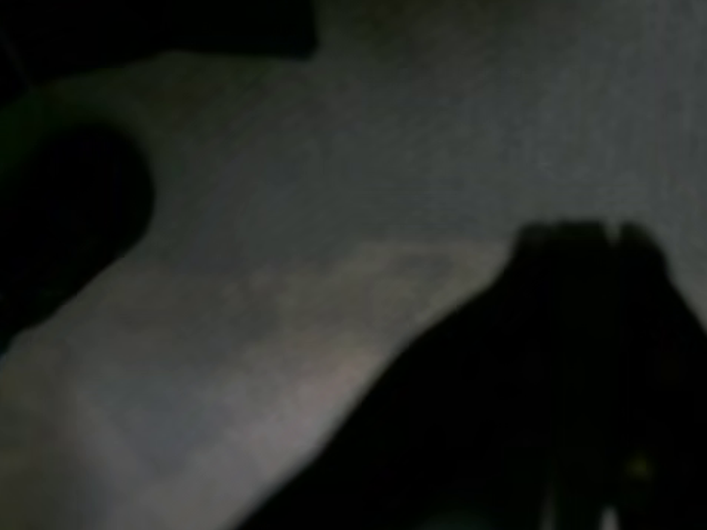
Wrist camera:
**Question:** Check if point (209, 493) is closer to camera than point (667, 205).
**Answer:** No

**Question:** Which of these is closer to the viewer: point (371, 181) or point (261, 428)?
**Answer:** Point (371, 181)

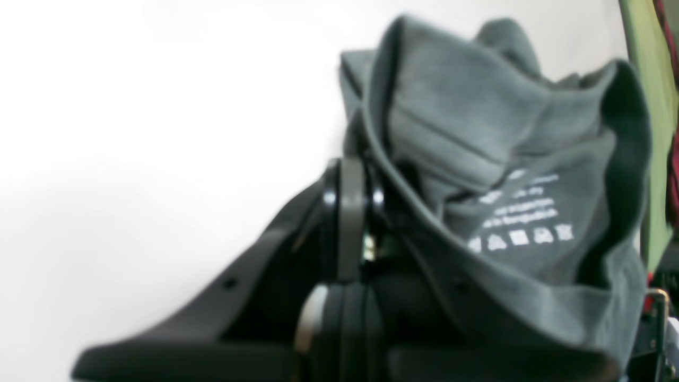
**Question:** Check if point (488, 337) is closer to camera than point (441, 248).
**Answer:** Yes

